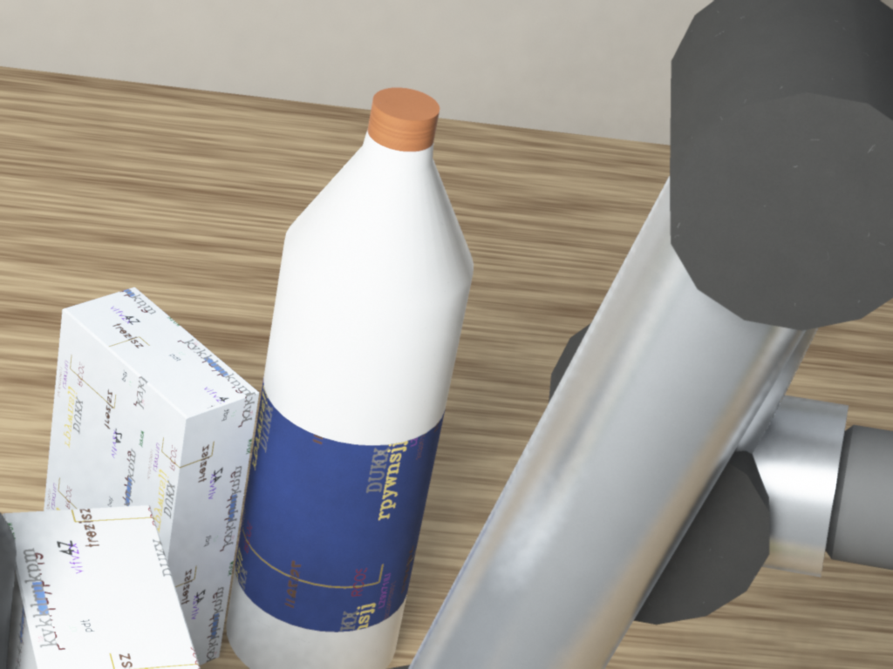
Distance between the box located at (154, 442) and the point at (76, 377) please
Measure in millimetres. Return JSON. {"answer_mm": 64}
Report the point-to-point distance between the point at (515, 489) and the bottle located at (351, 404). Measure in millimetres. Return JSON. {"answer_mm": 217}
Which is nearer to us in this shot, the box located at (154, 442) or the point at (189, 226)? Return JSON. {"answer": "box located at (154, 442)"}
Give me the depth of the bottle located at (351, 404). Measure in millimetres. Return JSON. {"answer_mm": 1070}
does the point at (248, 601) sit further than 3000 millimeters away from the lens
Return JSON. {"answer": false}
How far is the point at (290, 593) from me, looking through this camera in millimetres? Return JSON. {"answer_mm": 1135}
